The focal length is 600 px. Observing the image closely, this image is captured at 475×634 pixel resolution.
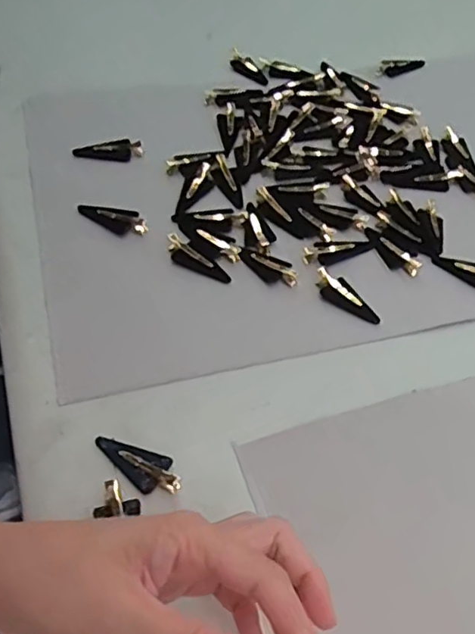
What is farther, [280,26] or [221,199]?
[280,26]

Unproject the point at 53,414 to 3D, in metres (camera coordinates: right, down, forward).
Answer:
(-0.120, 0.065, 0.397)

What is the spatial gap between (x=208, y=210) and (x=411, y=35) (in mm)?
669

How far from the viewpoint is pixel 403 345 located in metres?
0.433

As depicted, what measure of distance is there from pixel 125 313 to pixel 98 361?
0.047 meters

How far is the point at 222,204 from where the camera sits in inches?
20.90

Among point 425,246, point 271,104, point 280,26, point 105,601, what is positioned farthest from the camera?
point 280,26

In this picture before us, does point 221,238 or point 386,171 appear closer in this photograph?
point 221,238

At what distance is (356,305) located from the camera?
1.464 ft

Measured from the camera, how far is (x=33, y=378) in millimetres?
412

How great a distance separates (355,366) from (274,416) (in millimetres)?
71

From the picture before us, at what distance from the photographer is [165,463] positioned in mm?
364

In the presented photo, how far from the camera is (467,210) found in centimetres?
54.0

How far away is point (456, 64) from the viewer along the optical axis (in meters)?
0.680

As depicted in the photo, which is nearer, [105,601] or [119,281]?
[105,601]

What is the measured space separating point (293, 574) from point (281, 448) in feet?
0.370

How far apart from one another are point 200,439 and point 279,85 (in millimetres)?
418

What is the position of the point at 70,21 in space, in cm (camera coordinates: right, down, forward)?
(-17.8, -31.6, 71.3)

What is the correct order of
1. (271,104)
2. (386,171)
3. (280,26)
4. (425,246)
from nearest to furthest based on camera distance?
1. (425,246)
2. (386,171)
3. (271,104)
4. (280,26)

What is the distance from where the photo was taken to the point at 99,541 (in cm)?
23.7

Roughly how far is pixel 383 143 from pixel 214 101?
177 mm

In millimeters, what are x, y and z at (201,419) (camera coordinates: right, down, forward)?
(-24, 69, 398)

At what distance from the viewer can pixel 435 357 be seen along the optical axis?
42.5 centimetres
